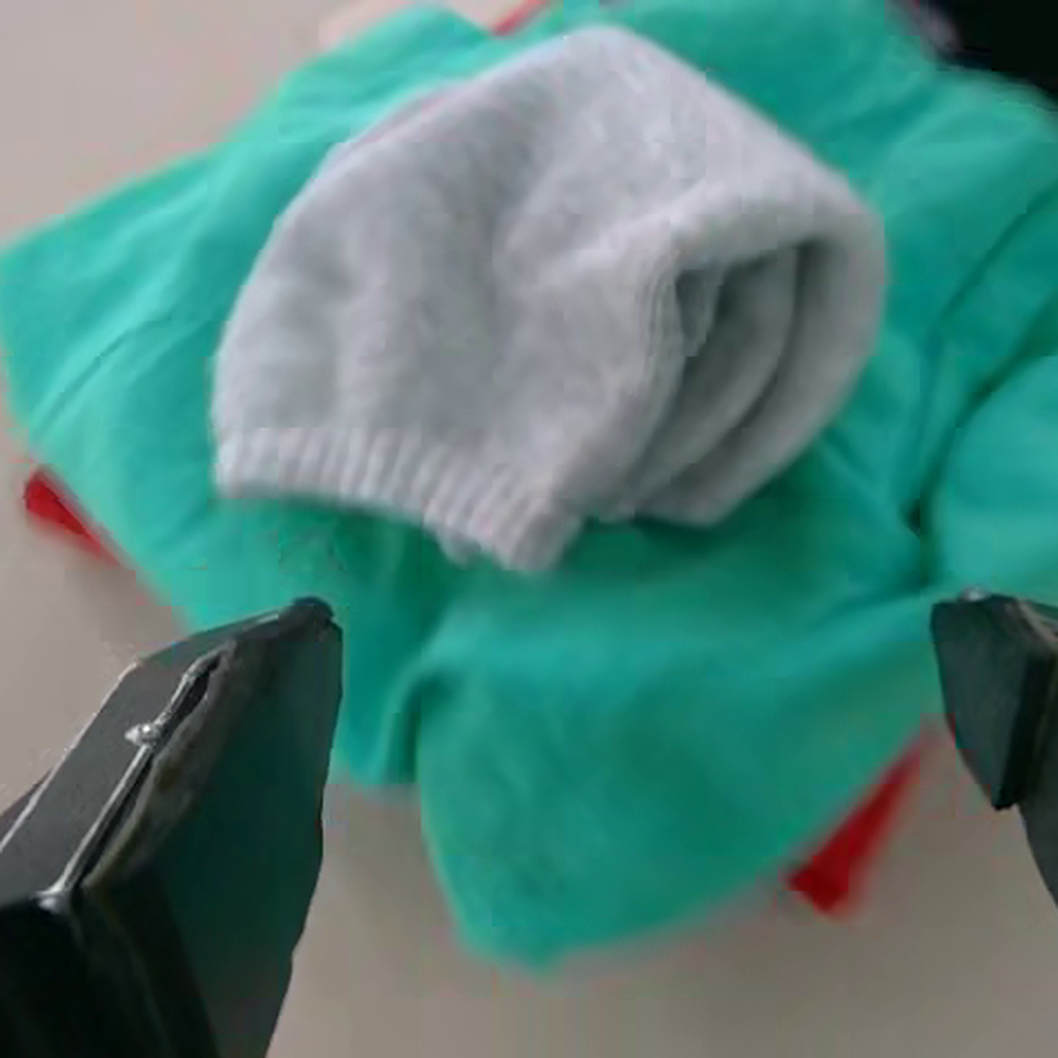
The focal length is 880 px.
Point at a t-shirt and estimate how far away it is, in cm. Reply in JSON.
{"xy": [609, 769], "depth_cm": 12.5}
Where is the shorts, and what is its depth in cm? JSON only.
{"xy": [609, 669], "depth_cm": 12.7}
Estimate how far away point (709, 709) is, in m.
0.125
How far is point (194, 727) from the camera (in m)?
0.066
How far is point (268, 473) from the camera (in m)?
0.150
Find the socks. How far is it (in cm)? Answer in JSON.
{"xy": [564, 332], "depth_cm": 13.4}
